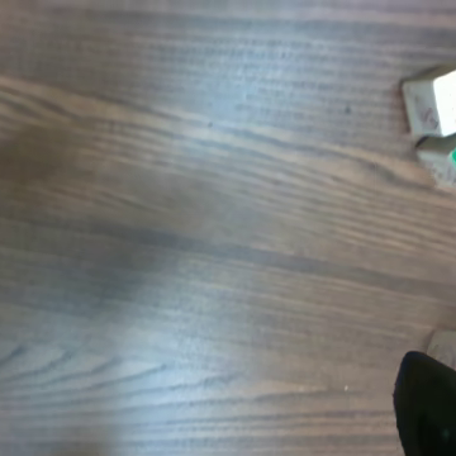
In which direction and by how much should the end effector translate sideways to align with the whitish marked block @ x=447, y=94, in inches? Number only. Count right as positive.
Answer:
5.5
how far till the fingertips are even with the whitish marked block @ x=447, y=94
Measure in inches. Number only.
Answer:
5.8
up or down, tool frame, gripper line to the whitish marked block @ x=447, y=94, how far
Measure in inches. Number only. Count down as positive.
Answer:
-1.7
